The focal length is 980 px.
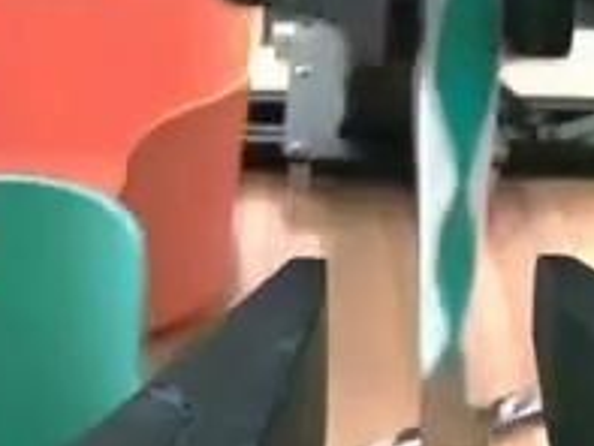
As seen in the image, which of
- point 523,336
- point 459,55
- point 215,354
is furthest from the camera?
point 523,336

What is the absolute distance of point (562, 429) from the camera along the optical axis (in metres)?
0.096

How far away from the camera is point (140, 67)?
52.4cm

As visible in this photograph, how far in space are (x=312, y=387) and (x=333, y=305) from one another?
0.378 meters

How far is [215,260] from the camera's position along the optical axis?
17.05 inches

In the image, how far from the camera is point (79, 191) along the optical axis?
318mm

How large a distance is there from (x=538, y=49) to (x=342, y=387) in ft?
1.043

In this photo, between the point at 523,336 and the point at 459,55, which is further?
the point at 523,336

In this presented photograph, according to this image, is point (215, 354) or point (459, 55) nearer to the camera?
point (215, 354)

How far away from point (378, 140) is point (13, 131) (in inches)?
8.06

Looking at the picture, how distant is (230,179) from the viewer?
409 mm

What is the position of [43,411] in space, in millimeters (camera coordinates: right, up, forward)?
(-85, -63, 340)

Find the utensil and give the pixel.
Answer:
(441, 37)

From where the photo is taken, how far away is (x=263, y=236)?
20.15 inches

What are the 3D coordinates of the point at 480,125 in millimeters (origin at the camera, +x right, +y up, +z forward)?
(22, 12, 117)

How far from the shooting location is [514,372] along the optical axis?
426mm

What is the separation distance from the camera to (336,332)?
0.448 metres

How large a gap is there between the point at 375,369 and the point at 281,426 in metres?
0.361
